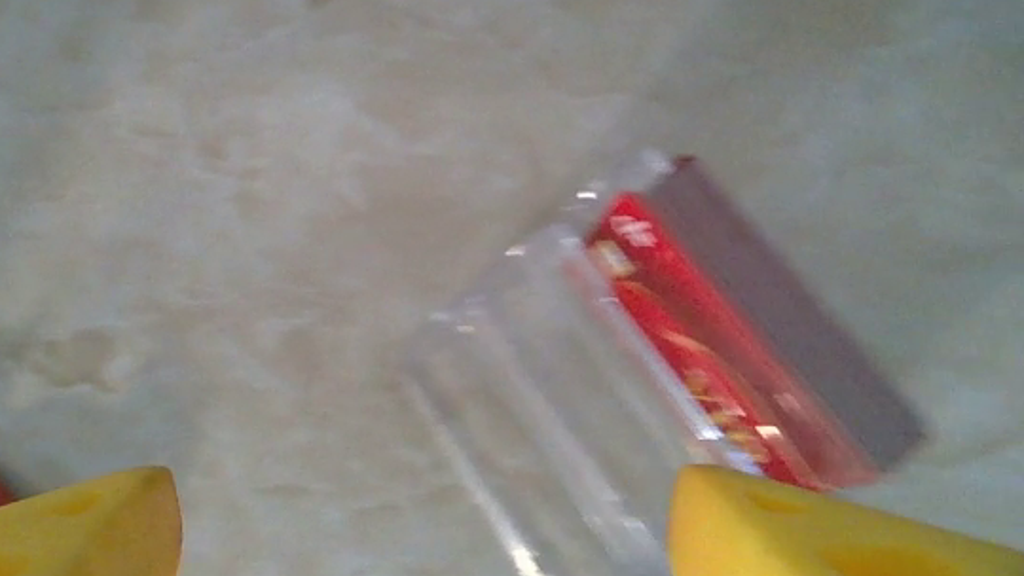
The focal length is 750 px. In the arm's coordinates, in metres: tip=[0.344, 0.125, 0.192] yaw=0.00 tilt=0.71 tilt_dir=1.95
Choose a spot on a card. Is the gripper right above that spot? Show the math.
Card: pixel (685, 338)
Going straight down, the gripper lands at: (576, 419)
Gap right in the picture ≈ 0.037 m
Gap up in the picture ≈ 0.025 m
Picture right, in the arm's axes = (cos(yaw), sin(yaw)) = (cos(0.00), sin(0.00)) = (1.000, 0.000)
Picture up, in the arm's axes = (-sin(yaw), cos(yaw)) = (0.000, 1.000)
Move = gap right × picture right + gap up × picture up = 0.037 × (1.000, 0.000) + 0.025 × (0.000, 1.000) = (0.037, 0.025) m
Goal = tip + move = (0.344, 0.125) + (0.037, 0.025) = (0.381, 0.150) m
Length of the move = √(0.037² + 0.025²) = 0.045 m
Lined up (within 0.02 m)? 0.045 ≥ 0.02, so no
